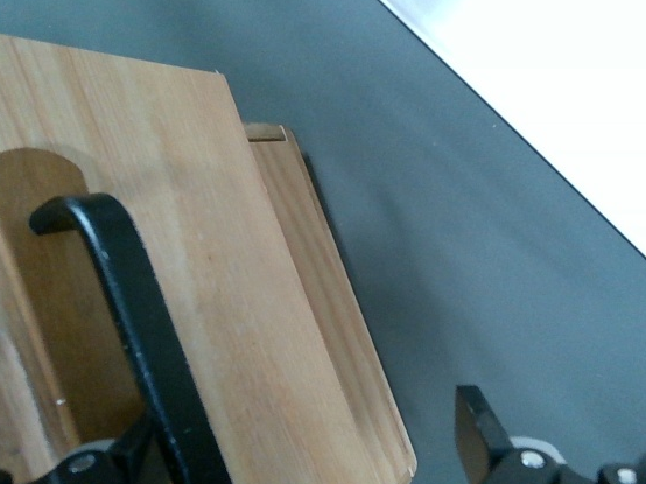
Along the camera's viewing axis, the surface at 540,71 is 291 millimetres out.
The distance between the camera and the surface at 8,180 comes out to 147 millimetres.
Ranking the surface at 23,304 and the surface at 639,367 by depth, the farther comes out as the surface at 639,367.
